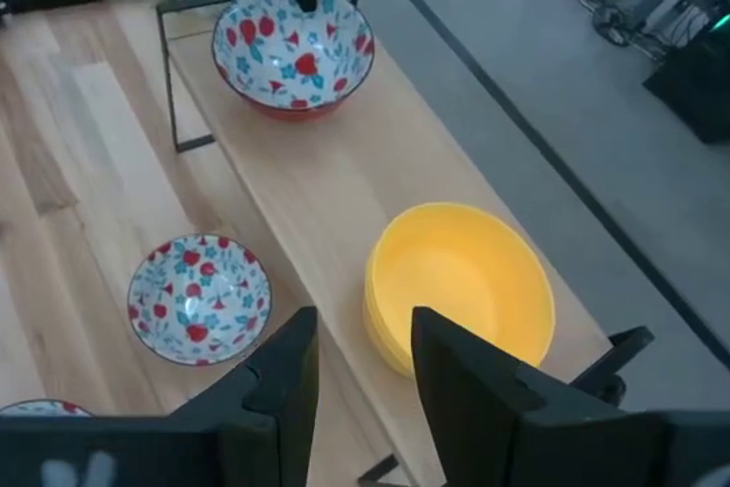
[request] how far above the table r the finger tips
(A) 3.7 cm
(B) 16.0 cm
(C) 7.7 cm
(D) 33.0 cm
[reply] D
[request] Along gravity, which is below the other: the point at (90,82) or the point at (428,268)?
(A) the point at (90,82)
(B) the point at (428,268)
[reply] A
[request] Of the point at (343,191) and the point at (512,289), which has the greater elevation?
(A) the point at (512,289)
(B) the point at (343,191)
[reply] A
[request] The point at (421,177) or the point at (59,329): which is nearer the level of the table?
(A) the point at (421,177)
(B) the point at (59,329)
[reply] B
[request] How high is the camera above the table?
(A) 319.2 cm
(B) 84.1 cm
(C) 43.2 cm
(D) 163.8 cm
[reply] C
